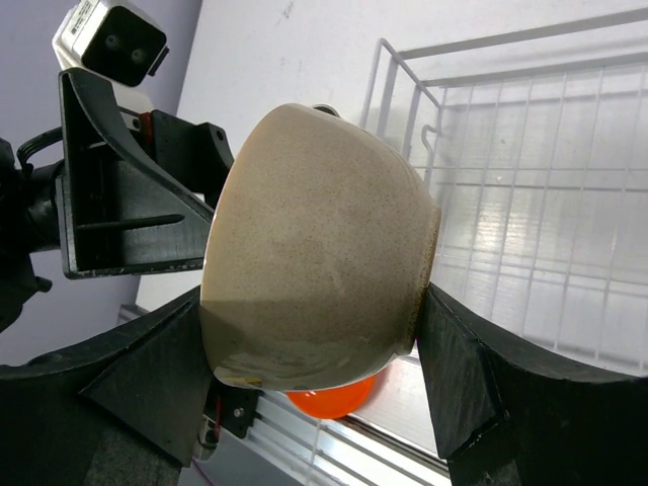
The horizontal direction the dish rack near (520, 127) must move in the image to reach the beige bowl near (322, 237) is left.
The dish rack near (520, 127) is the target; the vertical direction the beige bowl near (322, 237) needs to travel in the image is up.
